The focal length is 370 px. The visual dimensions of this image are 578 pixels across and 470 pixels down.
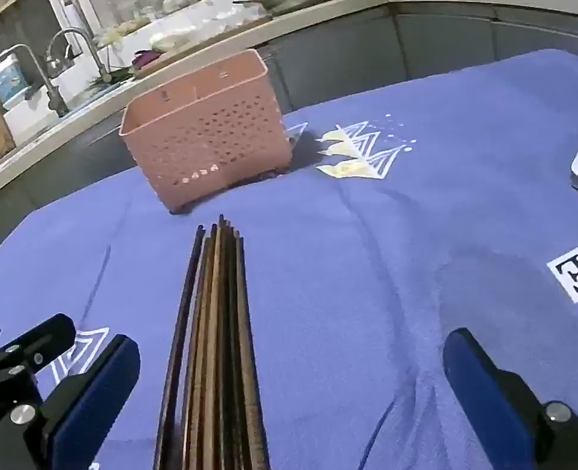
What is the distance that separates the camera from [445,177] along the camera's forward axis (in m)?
0.288

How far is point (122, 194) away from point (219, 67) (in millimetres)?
231

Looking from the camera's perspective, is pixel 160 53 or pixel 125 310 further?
pixel 160 53

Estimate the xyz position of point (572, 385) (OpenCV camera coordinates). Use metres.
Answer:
(0.145, 0.077, 0.135)

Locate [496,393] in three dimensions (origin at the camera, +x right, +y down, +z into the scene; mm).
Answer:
(51, 39, 74)

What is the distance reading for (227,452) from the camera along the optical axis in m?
0.169

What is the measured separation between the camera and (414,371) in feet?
0.586

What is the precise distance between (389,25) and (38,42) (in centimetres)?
133.8

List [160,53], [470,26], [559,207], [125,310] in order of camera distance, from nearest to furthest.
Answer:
[559,207]
[125,310]
[470,26]
[160,53]

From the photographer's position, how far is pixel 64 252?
41.4 cm

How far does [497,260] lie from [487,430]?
164 mm

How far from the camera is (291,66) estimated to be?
876 millimetres

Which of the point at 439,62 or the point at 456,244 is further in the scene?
the point at 439,62

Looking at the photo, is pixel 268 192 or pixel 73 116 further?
pixel 73 116

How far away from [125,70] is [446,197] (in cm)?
118.7

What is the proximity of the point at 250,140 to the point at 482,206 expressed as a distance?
0.229 m

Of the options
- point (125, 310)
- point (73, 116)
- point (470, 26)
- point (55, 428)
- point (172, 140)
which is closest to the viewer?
point (55, 428)

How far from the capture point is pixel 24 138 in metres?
1.149

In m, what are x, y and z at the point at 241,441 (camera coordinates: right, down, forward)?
(-0.026, 0.111, 0.175)

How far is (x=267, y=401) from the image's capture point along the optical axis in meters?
0.194

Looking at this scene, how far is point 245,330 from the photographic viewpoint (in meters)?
0.234

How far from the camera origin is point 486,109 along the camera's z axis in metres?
0.356

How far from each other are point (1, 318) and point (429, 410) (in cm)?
47.7
